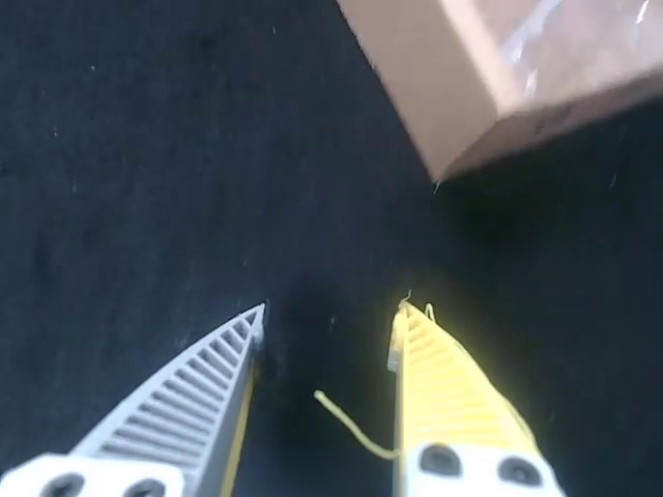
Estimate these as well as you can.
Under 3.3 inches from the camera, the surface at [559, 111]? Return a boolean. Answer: False
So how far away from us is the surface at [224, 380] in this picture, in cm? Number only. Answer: 10.0
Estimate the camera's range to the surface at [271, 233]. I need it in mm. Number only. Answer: 164
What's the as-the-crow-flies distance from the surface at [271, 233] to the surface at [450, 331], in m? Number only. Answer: 0.070
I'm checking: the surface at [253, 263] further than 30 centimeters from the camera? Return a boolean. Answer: False
